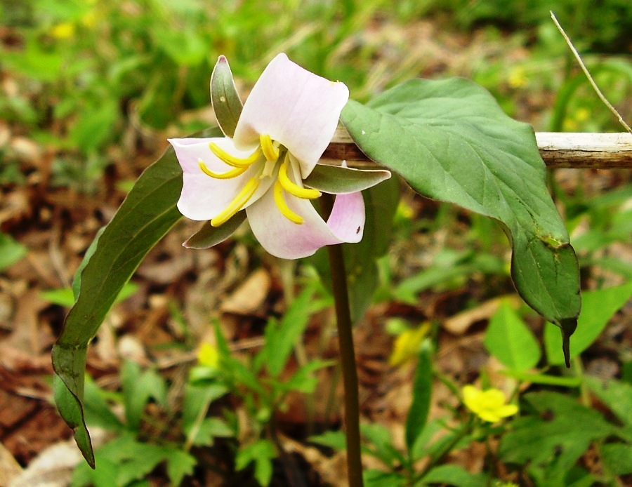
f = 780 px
1. Which is closest to the camera between the pink-tinged petal near 293,111 and the small yellow wildflower near 487,403?
the pink-tinged petal
2. How much distance separates the camera from the surface at 233,176?
roughly 217 mm
3. Tell me the distance from the viewpoint to the trillium flower near 274,165.
roughly 223 mm
4. Find the real distance, not the image one, between the small yellow wildflower near 487,403 and the pink-tinged petal near 293,111.
roughly 127 mm
